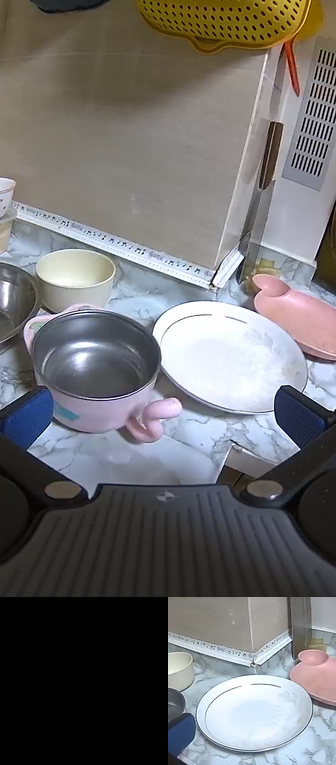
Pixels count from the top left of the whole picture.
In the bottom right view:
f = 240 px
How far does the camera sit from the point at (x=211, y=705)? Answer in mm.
445
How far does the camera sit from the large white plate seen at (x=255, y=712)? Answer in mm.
441
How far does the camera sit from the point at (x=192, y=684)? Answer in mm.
551
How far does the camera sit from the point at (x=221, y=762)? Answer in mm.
360
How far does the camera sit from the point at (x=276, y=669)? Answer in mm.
566
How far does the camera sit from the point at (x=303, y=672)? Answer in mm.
524
